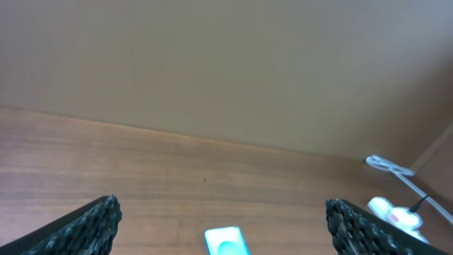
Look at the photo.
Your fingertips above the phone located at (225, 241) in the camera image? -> Yep
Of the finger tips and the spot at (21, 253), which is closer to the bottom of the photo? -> The spot at (21, 253)
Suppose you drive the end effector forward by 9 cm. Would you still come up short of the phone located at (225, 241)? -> Yep
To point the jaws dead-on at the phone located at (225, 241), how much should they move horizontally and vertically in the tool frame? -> Left: 0.2 cm, then down: 27.7 cm
